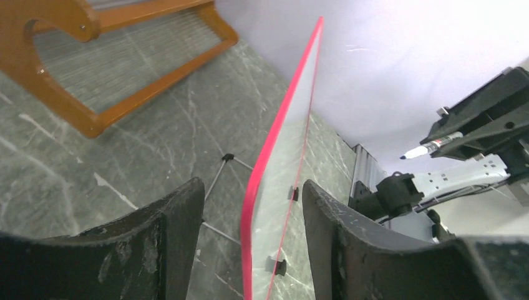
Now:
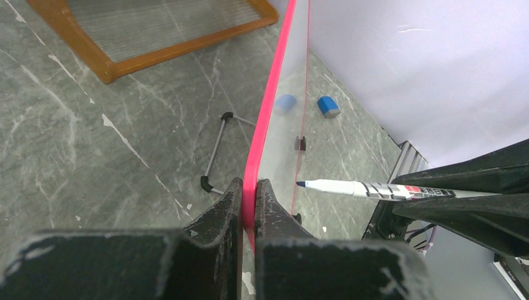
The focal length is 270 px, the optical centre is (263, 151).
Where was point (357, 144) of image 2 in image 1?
[323, 156]
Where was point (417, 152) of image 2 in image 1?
[367, 153]
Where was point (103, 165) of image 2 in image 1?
hidden
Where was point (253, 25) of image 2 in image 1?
[218, 50]
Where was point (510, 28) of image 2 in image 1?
[433, 51]
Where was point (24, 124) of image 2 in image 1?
[13, 202]
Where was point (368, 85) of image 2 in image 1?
[323, 97]
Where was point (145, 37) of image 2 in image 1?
[118, 78]
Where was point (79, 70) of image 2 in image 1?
[57, 127]
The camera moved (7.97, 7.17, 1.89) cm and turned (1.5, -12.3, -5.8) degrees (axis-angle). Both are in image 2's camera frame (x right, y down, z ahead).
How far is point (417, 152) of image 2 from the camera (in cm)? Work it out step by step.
Match in image 1: (367, 153)
Lens distortion: small
With the camera's turn undone = (367, 153) rotated by (-1.5, 12.3, 5.8) degrees = (440, 176)
Parallax in y = 176 - 152 = 24 px
Pixels from centre = 176 - 151 = 25 px
Depth = (focal length × move down - pixels from centre × move ahead) / parallax = (270 × 7.17 - 25 × 1.89) / 24 = (1935.9 - 47.25) / 24 = 1888.65 / 24 = 78.7 cm
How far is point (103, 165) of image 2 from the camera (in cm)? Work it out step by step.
Match in image 1: hidden, so can't triangulate
Depth ≈ 34.2 cm
